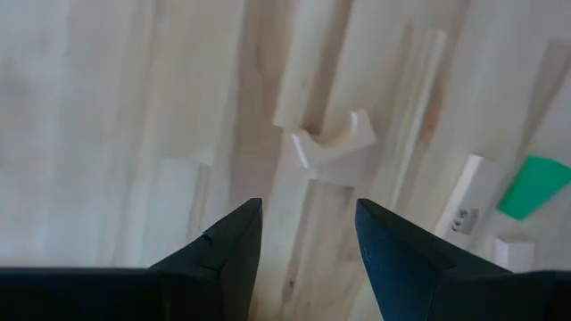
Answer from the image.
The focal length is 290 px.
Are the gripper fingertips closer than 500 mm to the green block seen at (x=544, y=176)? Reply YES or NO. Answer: YES
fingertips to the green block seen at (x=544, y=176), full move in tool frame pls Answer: right by 233 mm; down by 49 mm; forward by 155 mm
